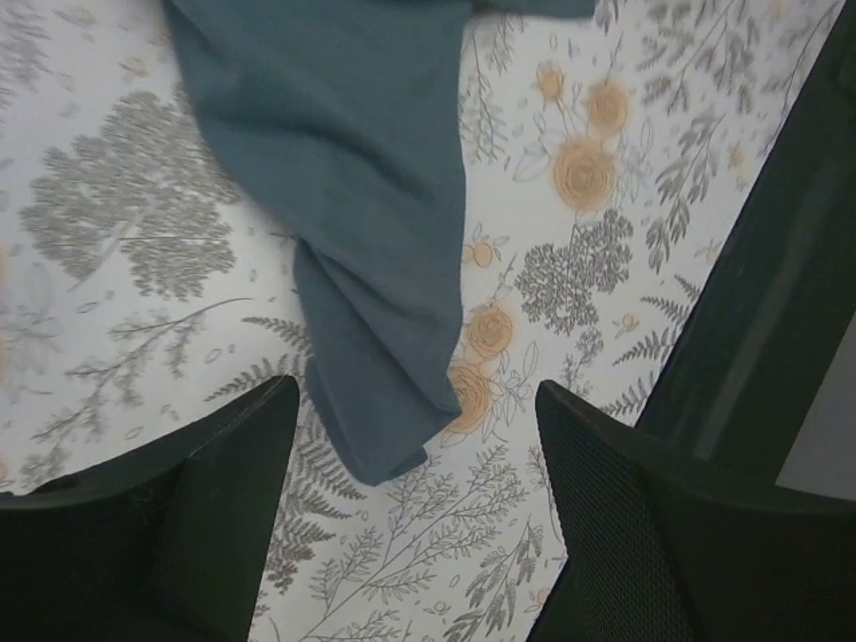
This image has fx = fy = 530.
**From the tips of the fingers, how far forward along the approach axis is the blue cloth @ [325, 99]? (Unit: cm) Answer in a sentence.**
Moving straight along its axis, the tool tip reaches the level of the blue cloth @ [325, 99] after 13 cm.

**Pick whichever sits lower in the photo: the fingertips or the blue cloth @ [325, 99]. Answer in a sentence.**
The fingertips are lower in the photo.

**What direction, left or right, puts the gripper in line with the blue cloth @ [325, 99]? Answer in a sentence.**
The lateral correction needed for the blue cloth @ [325, 99] is to the left.

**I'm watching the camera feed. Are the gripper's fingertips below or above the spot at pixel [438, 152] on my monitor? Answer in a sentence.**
In the picture, the gripper's fingertips are below the spot at pixel [438, 152].

